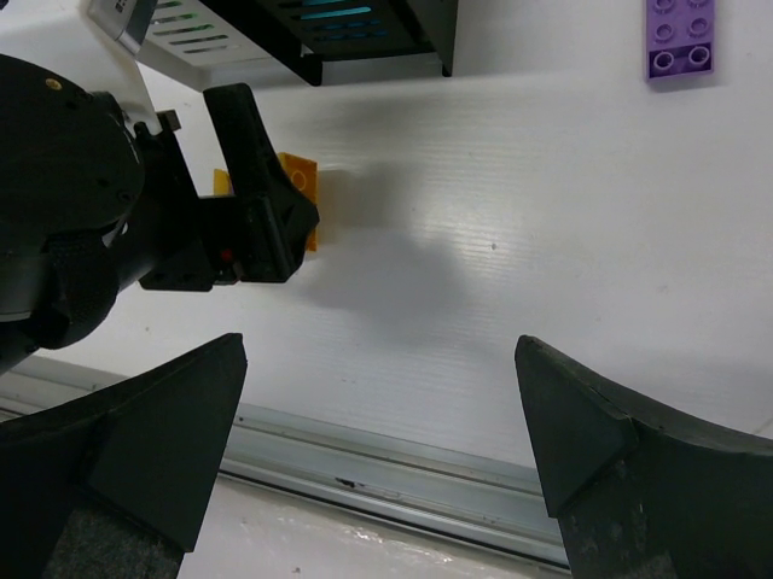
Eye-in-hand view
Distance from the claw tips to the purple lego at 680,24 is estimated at 0.25 meters.
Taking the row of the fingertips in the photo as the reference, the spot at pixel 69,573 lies below it.
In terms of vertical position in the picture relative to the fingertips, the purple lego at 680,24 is further up.
